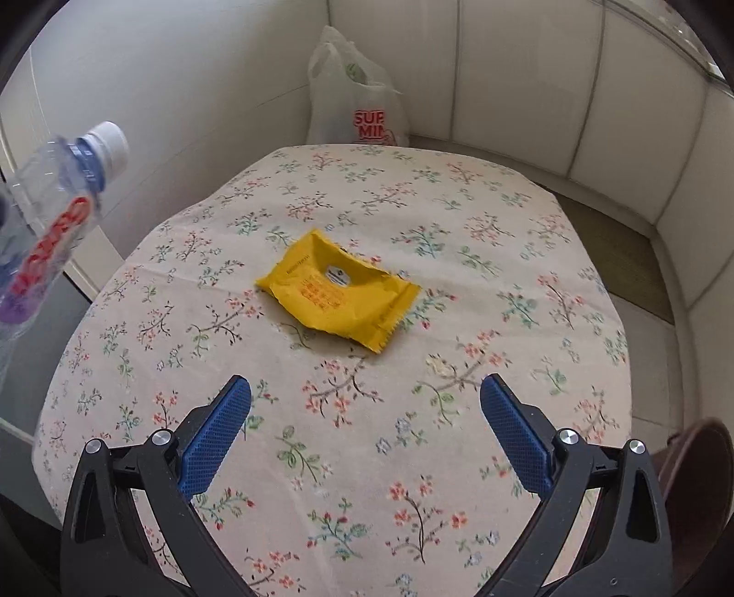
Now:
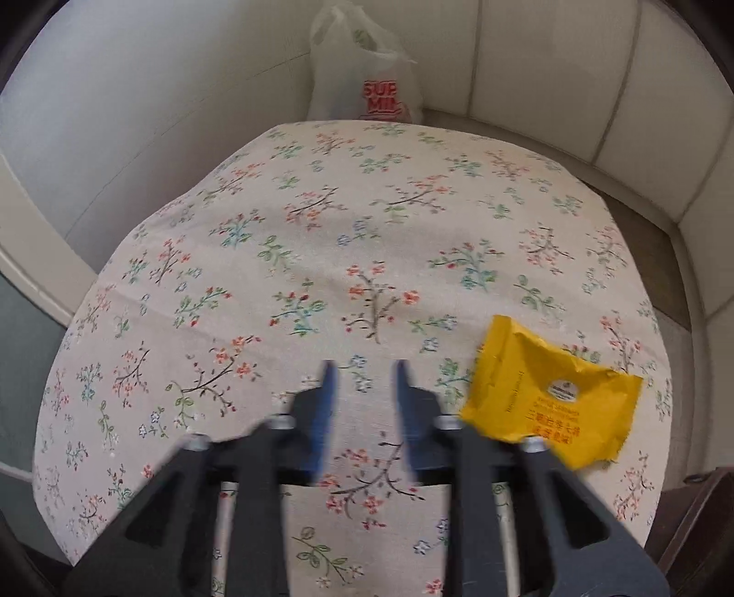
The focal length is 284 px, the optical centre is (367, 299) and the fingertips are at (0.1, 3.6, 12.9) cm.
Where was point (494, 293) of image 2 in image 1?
[440, 257]
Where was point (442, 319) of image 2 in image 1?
[398, 273]
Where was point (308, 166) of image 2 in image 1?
[305, 178]
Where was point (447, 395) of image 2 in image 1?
[402, 324]
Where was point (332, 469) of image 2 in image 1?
[312, 376]
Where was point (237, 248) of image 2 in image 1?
[250, 235]
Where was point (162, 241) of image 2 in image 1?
[186, 232]
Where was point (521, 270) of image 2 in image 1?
[465, 243]
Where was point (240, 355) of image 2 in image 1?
[248, 302]
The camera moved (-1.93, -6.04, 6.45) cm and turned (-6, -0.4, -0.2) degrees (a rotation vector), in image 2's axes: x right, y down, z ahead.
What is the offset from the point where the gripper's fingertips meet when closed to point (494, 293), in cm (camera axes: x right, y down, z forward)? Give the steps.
Same point in image 1: (440, 257)
Lens distortion: small
Without the rotation = (440, 257) rotated by (6, 0.4, 0.2) degrees = (444, 226)
Parallax in y = 226 - 293 = -67 px
Pixels from centre = 226 - 299 = -73 px
Depth = (focal length · move down - pixels from centre · move ahead) / parallax = (284 · (-6.04) - (-73) · 6.45) / (-67) = (-1715.36 - (-470.85)) / (-67) = -1244.51 / (-67) = 18.6 cm
Right of the camera ≈ 9.0 cm
Down from the camera ≈ -0.5 cm
Offset = (right, down, depth) - fingertips = (9.0, -0.5, 18.6) - (0.1, 3.6, 12.9) = (8.9, -4.1, 5.7) cm
Between the fingers? no
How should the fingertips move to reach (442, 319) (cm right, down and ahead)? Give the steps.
Same point in image 1: (398, 273)
Lens distortion: small
Without the rotation = (398, 273) rotated by (6, 0.4, 0.2) degrees = (401, 243)
Parallax in y = 243 - 319 = -76 px
Pixels from centre = 243 - 299 = -56 px
Depth = (focal length · move down - pixels from centre · move ahead) / parallax = (284 · (-6.04) - (-56) · 6.45) / (-76) = (-1715.36 - (-361.2)) / (-76) = -1354.16 / (-76) = 17.8 cm
Right of the camera ≈ 4.9 cm
Down from the camera ≈ 1.3 cm
Offset = (right, down, depth) - fingertips = (4.9, 1.3, 17.8) - (0.1, 3.6, 12.9) = (4.8, -2.3, 4.9) cm
Between the fingers? no
